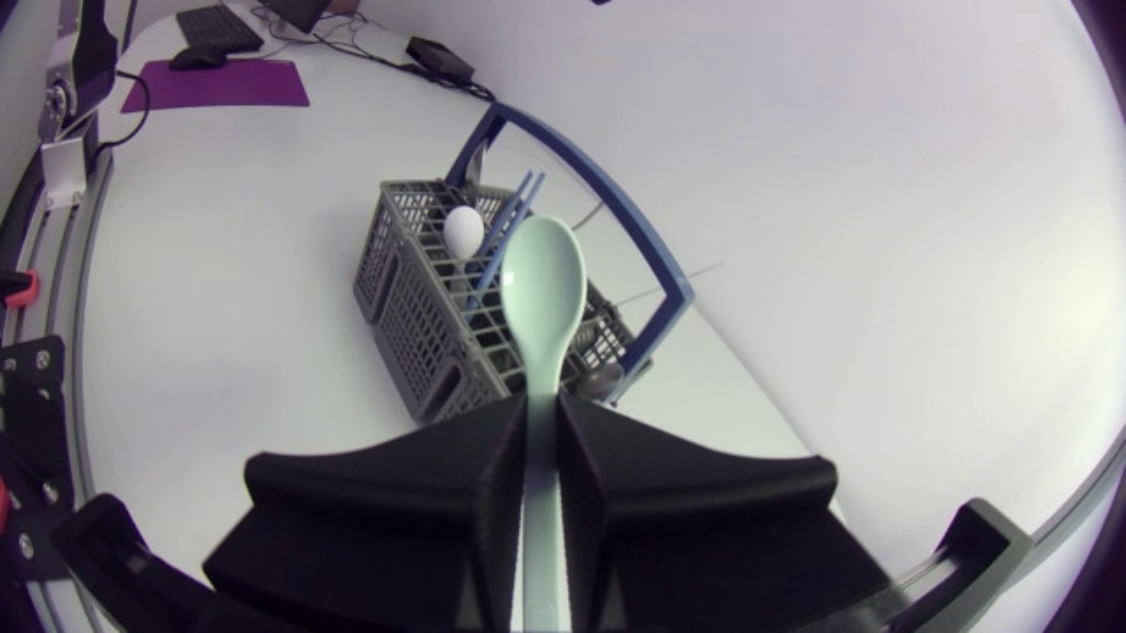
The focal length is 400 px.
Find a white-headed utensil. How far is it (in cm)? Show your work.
Position in the image: (461, 229)
Opposite edges: (463, 206), (463, 303)
Size in pixels = 303 - 206 = 97 px
Physical size ≈ 6.3 cm
Depth = focal length × physical size / size in pixels = 400 × 6.3 / 97 = 26.0 cm
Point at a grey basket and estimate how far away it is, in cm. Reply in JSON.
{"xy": [431, 317], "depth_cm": 26.2}
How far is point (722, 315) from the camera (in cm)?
73.3
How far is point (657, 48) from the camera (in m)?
0.713
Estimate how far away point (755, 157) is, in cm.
64.1
